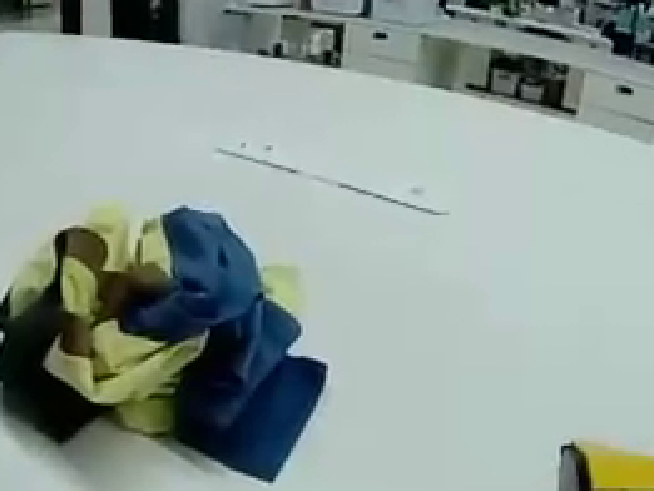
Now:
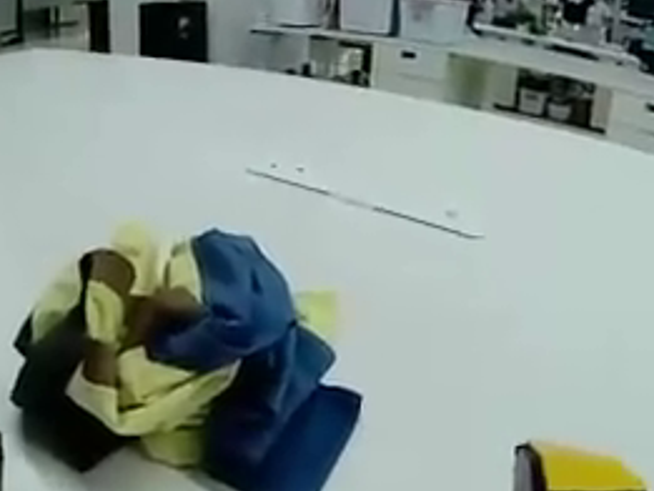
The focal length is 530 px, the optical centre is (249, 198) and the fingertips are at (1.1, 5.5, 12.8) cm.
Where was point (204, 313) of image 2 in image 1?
[174, 287]
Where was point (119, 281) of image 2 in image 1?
[92, 258]
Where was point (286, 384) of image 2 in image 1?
[253, 354]
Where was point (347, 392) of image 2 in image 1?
[312, 362]
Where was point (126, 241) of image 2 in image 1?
[99, 220]
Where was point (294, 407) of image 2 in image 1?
[261, 376]
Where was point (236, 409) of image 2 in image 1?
[205, 378]
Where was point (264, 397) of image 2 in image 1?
[231, 365]
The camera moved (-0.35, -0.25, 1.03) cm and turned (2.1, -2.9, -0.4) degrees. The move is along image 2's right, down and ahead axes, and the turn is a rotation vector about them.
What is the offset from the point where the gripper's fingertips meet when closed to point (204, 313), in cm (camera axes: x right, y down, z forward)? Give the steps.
In image 1: (174, 287)
Lens distortion: small
Without the rotation = (174, 287) rotated by (-2.1, 2.9, 0.4) degrees = (200, 306)
Disparity in y = 306 - 313 = -7 px, too small to triangulate
Depth by eye ≈ 26.1 cm
Right of the camera = (x - centre x) · depth / focal length = (204 - 249) · 26.1 / 530 = -2.2 cm
Down from the camera = (y - centre y) · depth / focal length = (313 - 198) · 26.1 / 530 = 5.7 cm
From the fingertips = (right, down, depth) - fingertips = (-2.2, 5.7, 26.1) - (1.1, 5.5, 12.8) = (-3.3, 0.2, 13.3) cm
Between the fingers? no
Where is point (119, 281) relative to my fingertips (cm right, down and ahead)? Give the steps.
In image 1: (92, 258)
Lens distortion: small
Without the rotation = (92, 258) rotated by (-2.1, 2.9, 0.4) degrees = (120, 276)
Disparity in y = 276 - 281 = -5 px, too small to triangulate
Depth by eye ≈ 24.4 cm
Right of the camera ≈ -6.2 cm
Down from the camera ≈ 4.0 cm
From the fingertips = (right, down, depth) - fingertips = (-6.2, 4.0, 24.4) - (1.1, 5.5, 12.8) = (-7.3, -1.5, 11.6) cm
Between the fingers? no
